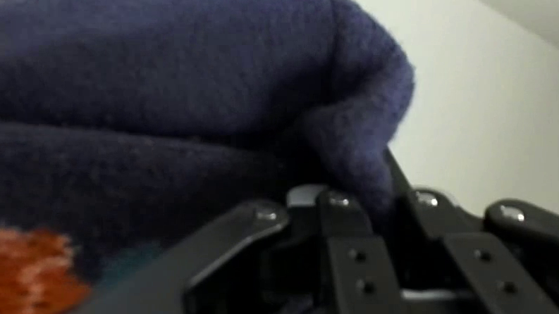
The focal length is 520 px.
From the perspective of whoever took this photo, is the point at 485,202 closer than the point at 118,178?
No

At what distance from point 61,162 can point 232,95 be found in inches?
1.86

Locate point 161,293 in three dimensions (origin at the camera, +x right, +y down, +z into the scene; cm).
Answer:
(-2.2, 2.5, 9.5)

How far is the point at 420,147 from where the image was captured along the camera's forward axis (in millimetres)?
821

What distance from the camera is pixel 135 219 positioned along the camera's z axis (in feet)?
0.447

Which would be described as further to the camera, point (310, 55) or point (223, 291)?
point (310, 55)

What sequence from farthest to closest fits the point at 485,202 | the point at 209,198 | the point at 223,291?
the point at 485,202 → the point at 209,198 → the point at 223,291

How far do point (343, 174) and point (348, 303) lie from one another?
51mm

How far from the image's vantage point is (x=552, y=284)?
0.381 ft

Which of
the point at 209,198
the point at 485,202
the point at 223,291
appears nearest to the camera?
the point at 223,291

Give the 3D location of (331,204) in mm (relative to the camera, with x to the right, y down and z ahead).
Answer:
(12, 11, 126)

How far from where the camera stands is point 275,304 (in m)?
0.126

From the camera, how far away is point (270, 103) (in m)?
0.146

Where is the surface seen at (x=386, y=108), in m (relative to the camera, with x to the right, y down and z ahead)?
(0.028, -0.013, 0.135)

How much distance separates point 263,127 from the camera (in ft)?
0.489

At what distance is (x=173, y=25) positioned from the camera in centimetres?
13.3

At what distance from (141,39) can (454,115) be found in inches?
30.91

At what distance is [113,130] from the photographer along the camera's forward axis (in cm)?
13.4

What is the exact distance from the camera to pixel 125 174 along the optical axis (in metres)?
0.131

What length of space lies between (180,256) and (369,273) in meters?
0.037

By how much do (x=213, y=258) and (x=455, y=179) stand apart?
2.532 feet

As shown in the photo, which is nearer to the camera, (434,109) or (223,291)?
(223,291)

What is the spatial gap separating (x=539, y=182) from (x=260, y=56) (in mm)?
834
